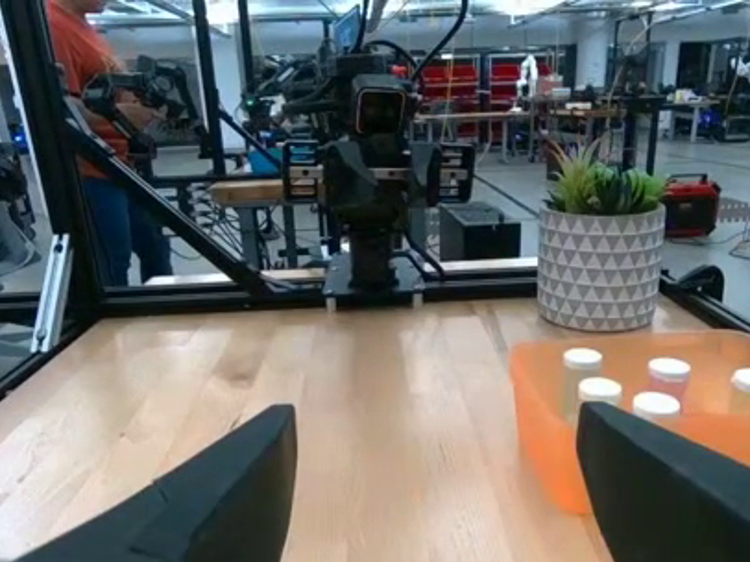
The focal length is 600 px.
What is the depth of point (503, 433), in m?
0.47
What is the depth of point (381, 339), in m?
0.67
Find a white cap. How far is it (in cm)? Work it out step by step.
Location: (656, 405)
Edges: (632, 405), (680, 405)
Span in the image = 680 - 632 = 48 px
Actual span ≈ 2.9 cm
Depth = focal length · actual span / span in the image = 600 · 2.9 / 48 = 36.2 cm
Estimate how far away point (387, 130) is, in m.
0.58
